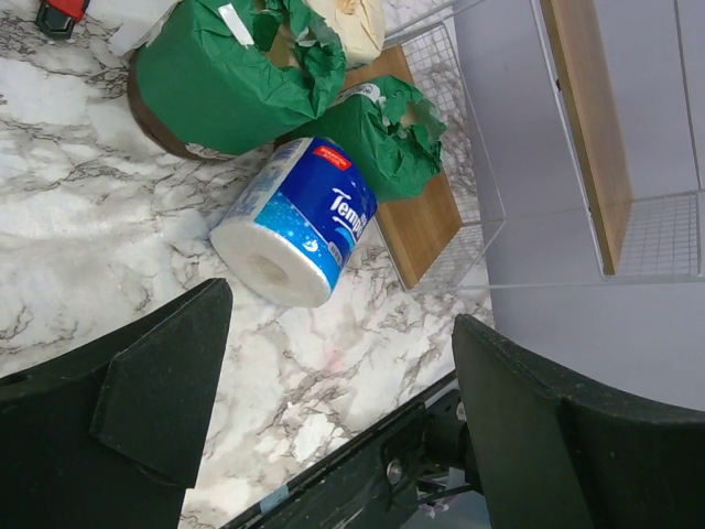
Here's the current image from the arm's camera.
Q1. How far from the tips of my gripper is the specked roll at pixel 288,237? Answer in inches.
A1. 7.2 inches

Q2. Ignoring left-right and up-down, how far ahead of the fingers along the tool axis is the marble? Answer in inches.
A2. 6.0 inches

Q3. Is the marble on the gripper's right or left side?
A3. Left

